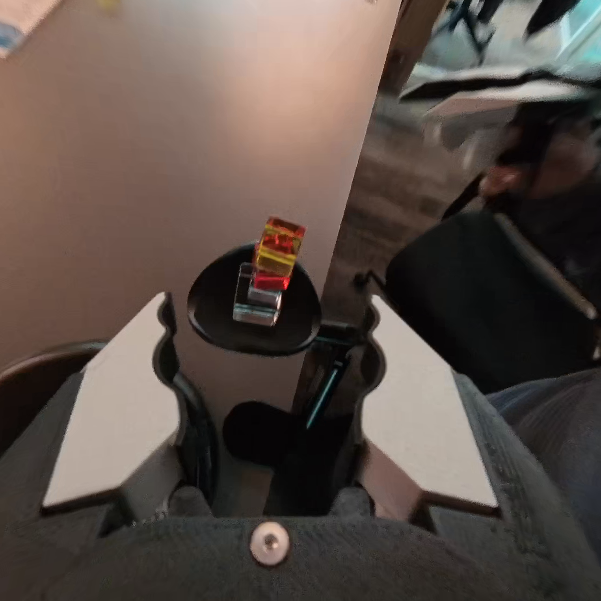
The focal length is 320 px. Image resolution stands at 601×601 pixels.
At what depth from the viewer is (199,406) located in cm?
30.1

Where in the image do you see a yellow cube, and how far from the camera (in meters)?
(280, 250), 0.212 meters

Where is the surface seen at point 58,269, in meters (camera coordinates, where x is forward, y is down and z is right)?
(0.335, -0.034, -0.272)

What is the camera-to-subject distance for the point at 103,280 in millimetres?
344

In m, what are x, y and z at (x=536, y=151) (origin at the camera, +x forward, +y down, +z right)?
(0.294, -0.120, 0.193)

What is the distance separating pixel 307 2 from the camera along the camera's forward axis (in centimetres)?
66.1

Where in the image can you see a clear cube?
(257,309)

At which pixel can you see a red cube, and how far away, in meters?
[274, 280], 0.227 meters

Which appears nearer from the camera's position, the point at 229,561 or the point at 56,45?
the point at 229,561

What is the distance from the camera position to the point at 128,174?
0.41m

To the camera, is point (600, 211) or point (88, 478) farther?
point (600, 211)

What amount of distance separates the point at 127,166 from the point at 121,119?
82 mm

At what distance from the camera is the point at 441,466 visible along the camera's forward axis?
6.6 centimetres

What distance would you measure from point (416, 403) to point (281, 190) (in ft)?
1.39

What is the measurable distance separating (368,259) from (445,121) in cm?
127.2

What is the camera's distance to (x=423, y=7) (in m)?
1.70

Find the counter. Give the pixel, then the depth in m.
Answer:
[140, 133], 0.439 m

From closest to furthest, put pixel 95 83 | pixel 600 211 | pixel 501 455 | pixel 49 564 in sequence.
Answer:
pixel 49 564
pixel 501 455
pixel 600 211
pixel 95 83

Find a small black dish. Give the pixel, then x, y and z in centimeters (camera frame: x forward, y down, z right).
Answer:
(222, 317), at (27.9, 1.7, -7.1)

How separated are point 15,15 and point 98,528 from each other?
72.2cm

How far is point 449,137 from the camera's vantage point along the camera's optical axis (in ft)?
1.11

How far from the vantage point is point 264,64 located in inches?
22.03

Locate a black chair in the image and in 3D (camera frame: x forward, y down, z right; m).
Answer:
[489, 296], at (0.868, -0.002, 0.478)
